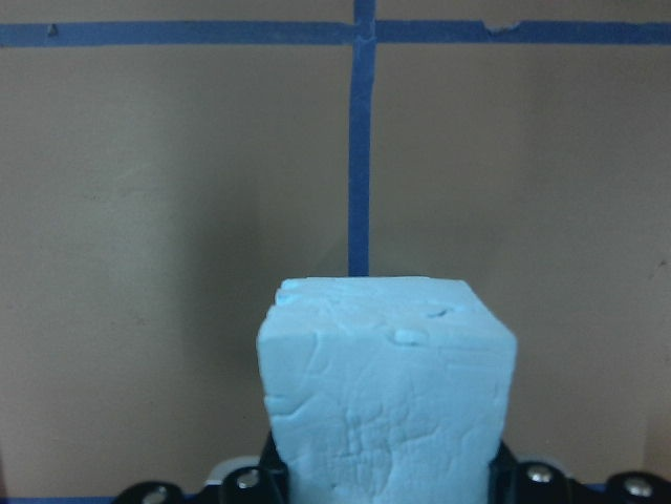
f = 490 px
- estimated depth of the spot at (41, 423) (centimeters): 25.4
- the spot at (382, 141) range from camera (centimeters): 22.9
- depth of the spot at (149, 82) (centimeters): 22.2
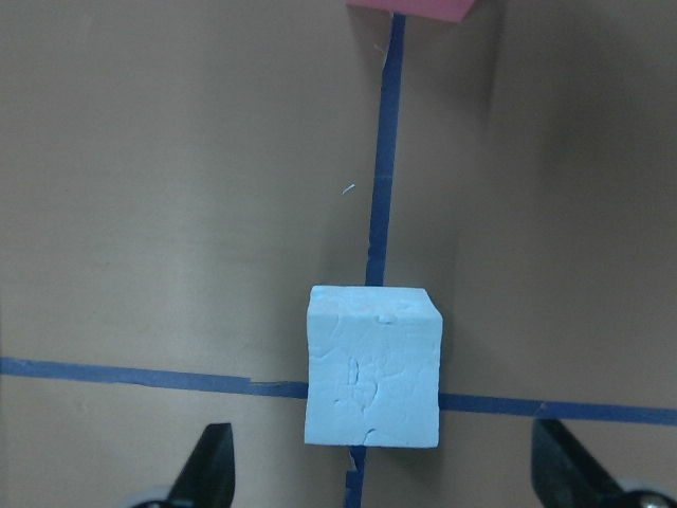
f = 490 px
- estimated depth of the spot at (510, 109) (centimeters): 25.4
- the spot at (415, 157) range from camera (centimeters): 25.8
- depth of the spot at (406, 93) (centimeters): 25.4
